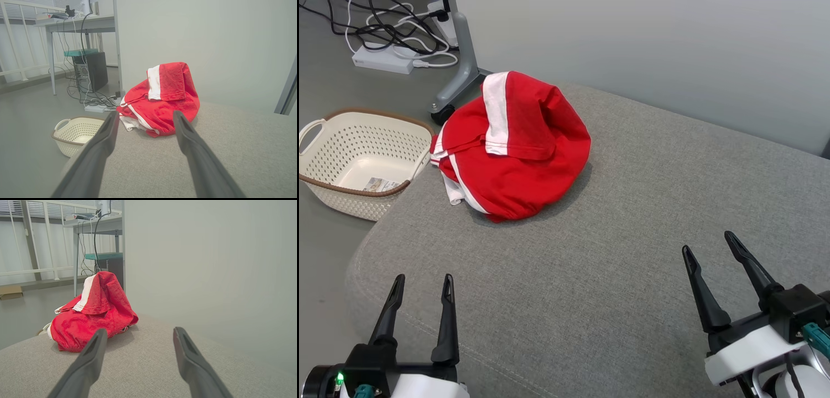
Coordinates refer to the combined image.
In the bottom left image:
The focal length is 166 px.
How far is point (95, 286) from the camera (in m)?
0.38
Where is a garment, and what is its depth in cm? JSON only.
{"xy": [91, 322], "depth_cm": 37.1}
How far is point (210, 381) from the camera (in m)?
0.07
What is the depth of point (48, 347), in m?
0.39
